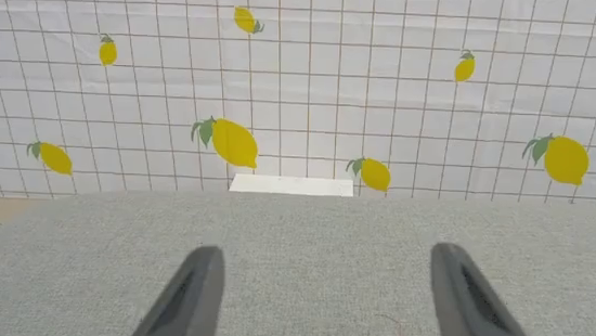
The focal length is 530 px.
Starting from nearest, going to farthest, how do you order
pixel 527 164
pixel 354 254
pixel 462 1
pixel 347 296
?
1. pixel 347 296
2. pixel 354 254
3. pixel 462 1
4. pixel 527 164

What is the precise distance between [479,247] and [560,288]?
0.06 m

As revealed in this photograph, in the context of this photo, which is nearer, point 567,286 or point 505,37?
point 567,286

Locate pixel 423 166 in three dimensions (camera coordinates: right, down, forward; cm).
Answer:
(22.8, -0.2, 96.4)

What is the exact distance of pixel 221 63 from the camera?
0.91 meters

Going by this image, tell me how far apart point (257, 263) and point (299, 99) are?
23.99 inches

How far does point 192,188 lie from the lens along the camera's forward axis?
1013 mm

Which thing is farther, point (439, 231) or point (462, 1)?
point (462, 1)

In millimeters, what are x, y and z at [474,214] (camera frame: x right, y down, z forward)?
(142, 37, 421)

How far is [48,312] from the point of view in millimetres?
309

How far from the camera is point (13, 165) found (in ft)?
3.34

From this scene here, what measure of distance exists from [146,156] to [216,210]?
605 mm

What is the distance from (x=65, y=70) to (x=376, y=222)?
2.394 ft

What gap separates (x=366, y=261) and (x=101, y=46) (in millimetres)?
725

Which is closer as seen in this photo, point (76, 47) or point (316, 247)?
point (316, 247)

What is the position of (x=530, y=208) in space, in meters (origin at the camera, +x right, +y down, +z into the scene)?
(0.195, 0.034, 0.439)

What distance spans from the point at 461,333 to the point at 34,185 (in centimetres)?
109.4

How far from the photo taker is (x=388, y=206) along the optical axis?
428 millimetres

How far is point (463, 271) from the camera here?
95 millimetres

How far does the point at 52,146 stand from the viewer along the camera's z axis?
3.264 feet

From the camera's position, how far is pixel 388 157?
0.96m

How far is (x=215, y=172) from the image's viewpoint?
3.271ft

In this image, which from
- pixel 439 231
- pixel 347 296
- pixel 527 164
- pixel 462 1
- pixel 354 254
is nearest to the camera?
pixel 347 296
